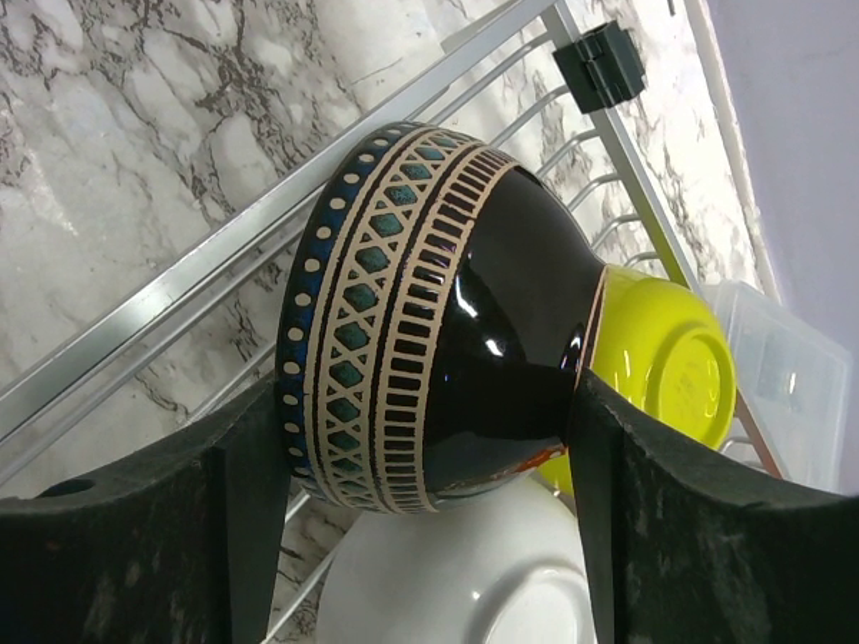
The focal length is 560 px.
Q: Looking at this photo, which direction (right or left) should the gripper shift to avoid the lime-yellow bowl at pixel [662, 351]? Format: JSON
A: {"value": "left"}
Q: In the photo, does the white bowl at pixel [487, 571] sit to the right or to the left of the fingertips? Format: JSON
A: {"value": "right"}
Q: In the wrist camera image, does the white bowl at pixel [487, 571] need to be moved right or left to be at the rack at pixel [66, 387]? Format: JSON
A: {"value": "left"}
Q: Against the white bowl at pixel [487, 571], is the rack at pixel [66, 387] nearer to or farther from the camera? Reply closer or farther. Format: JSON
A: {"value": "closer"}
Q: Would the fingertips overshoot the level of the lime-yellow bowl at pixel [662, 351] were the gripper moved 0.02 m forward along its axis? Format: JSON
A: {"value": false}
